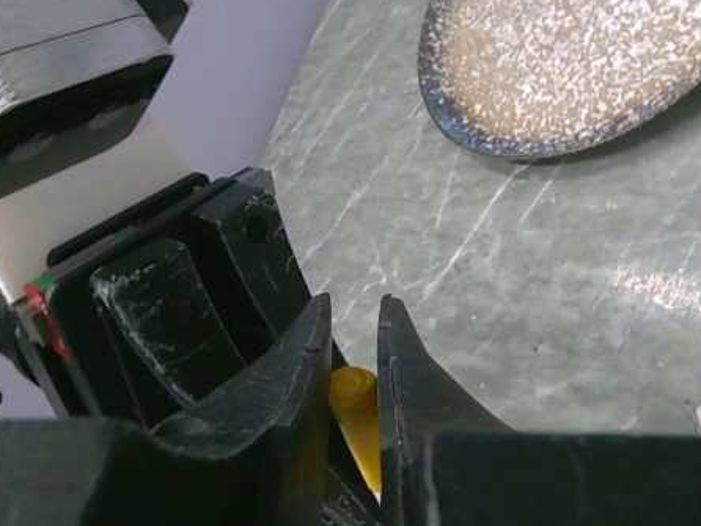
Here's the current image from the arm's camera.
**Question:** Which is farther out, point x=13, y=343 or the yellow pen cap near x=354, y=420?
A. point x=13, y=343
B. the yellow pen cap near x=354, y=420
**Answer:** A. point x=13, y=343

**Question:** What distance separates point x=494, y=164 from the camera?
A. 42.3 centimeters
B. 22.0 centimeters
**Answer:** A. 42.3 centimeters

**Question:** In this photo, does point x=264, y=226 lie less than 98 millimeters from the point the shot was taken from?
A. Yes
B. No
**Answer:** B. No

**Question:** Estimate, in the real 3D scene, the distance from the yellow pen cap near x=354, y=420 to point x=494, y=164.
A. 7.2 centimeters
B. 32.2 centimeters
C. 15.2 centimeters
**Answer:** B. 32.2 centimeters

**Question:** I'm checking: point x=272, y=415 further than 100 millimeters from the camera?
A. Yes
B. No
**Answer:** B. No

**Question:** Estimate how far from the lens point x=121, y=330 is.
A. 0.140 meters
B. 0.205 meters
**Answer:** A. 0.140 meters

